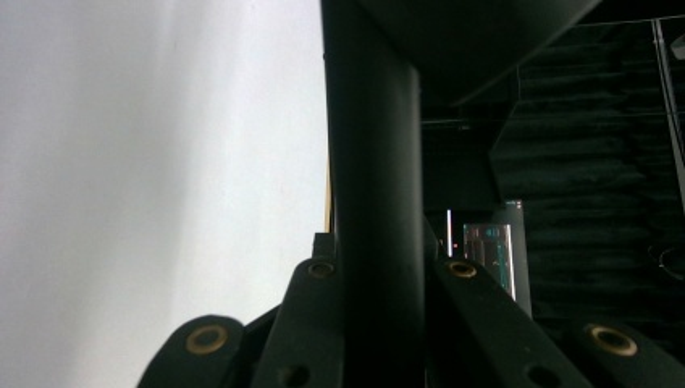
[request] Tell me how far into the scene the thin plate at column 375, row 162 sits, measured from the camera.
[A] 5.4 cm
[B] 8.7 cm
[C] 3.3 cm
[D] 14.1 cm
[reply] [A] 5.4 cm
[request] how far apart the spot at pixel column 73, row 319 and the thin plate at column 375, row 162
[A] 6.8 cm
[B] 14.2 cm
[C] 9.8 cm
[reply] [B] 14.2 cm
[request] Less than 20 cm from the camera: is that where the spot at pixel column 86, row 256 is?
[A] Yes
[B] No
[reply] [A] Yes
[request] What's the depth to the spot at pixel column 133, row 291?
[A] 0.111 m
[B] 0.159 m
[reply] [B] 0.159 m
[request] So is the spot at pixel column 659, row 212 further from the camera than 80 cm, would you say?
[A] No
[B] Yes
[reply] [B] Yes
